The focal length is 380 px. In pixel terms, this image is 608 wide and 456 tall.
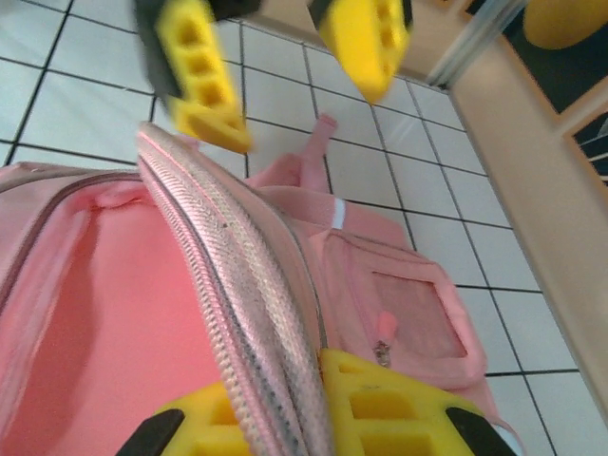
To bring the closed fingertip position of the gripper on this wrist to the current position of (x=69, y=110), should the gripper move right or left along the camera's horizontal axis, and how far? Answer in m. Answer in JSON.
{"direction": "left", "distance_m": 0.221}

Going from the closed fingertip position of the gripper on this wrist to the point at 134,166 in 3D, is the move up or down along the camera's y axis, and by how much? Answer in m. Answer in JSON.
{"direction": "up", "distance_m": 0.094}

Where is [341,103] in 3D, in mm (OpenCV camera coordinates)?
(54, -186, 539)

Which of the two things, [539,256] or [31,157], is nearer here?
[31,157]

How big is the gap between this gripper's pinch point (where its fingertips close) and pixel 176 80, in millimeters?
123

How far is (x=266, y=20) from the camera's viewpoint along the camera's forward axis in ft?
1.897

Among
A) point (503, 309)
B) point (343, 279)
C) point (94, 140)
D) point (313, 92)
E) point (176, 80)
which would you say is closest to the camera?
point (176, 80)

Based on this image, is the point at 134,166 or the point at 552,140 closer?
the point at 134,166

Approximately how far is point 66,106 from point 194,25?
272 millimetres

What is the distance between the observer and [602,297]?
18.40 inches

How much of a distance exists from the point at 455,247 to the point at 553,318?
157mm

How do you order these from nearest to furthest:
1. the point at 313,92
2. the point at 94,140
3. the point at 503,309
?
the point at 94,140
the point at 503,309
the point at 313,92

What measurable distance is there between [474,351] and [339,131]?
32.1 cm

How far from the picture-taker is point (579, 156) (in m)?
0.516

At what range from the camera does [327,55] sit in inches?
23.41

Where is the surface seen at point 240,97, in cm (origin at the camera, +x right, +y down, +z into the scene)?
(-7.7, -16.4, 45.7)

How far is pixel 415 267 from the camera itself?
32.7 cm

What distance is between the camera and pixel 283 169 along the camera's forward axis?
39.6 centimetres

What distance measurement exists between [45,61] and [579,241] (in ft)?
2.184

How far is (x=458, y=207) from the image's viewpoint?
1.706 feet

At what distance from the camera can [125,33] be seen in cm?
43.4

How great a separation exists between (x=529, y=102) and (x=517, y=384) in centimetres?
44.1

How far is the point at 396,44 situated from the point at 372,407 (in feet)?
0.578

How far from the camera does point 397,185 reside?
19.30 inches

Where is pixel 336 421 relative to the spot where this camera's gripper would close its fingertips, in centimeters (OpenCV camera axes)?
(0.3, -0.4, -3.4)

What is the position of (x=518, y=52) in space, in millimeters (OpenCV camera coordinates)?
(362, -302, 626)

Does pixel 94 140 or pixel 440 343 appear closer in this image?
pixel 440 343
